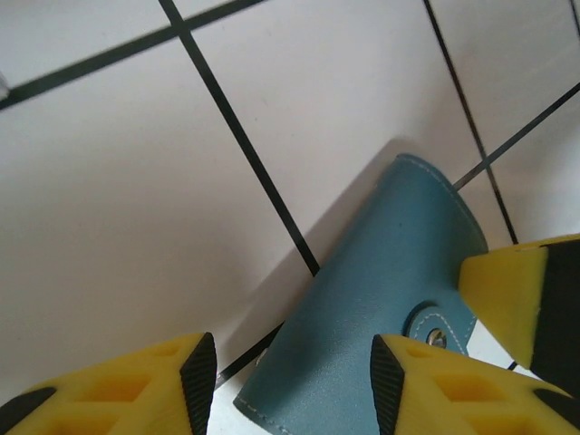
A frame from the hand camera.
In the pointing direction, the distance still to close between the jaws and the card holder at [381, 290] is 2.6 centimeters.
